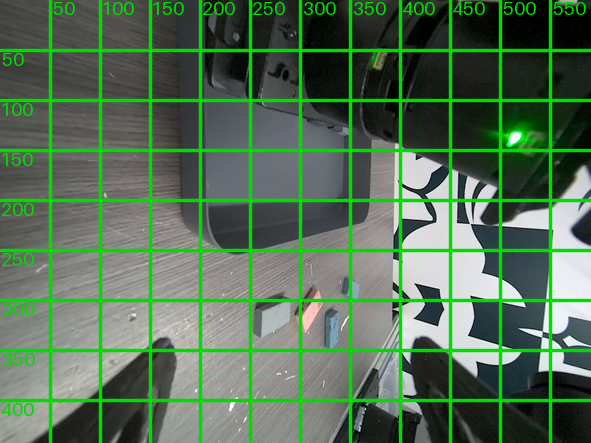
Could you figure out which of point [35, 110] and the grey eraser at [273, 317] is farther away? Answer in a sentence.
Given point [35, 110] and the grey eraser at [273, 317], the farther one from the lens is the grey eraser at [273, 317].

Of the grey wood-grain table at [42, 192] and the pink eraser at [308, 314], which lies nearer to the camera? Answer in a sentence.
For the grey wood-grain table at [42, 192] versus the pink eraser at [308, 314], closer to the camera is the grey wood-grain table.

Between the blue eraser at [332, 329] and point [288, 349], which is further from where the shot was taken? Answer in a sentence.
For point [288, 349] versus the blue eraser at [332, 329], the deeper object is the blue eraser at [332, 329].

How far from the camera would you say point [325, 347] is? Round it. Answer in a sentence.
The camera sees point [325, 347] at a depth of 38 centimeters.

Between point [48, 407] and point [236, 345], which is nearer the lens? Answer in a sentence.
Of point [48, 407] and point [236, 345], the one nearer the lens is point [48, 407].

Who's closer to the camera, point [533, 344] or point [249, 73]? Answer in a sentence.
Comparing how far point [533, 344] and point [249, 73] are from the camera, the nearer is point [249, 73].

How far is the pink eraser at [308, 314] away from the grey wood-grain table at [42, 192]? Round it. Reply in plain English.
Straight-line distance, the pink eraser at [308, 314] to the grey wood-grain table at [42, 192]: 27 centimeters.

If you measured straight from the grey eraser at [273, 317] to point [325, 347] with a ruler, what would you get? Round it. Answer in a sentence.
The direct distance between the grey eraser at [273, 317] and point [325, 347] works out to 16 centimeters.

